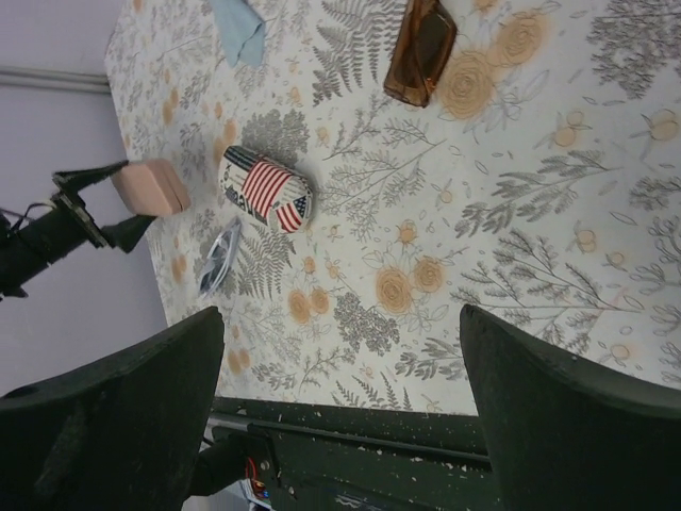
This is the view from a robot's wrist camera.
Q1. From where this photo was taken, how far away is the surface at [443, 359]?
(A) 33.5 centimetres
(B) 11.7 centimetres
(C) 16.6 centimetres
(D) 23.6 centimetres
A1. (A)

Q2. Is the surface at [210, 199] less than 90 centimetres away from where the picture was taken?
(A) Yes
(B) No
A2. (A)

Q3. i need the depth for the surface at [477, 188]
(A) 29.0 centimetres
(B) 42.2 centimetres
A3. (A)

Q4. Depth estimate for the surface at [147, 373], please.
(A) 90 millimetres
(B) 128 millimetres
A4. (A)

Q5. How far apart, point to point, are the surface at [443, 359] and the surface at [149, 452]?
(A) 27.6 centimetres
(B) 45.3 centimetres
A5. (A)

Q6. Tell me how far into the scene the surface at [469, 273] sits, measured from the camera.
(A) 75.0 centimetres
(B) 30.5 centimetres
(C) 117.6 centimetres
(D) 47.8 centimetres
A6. (B)

